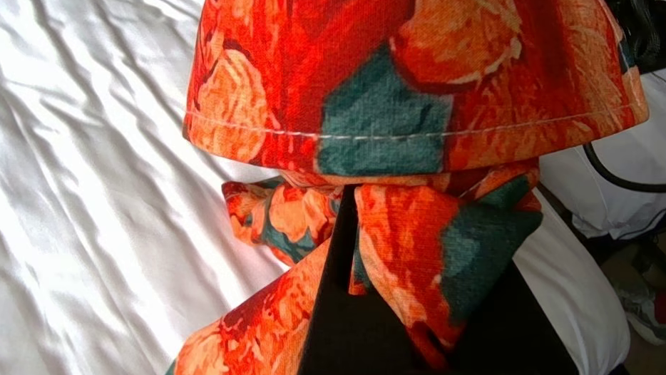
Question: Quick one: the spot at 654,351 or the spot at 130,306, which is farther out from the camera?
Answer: The spot at 654,351

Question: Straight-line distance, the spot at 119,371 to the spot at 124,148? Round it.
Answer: Approximately 21 cm

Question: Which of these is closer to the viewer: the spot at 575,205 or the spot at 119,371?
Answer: The spot at 119,371

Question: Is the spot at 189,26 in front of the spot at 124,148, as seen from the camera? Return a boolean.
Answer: False

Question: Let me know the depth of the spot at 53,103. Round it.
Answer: Approximately 46 cm

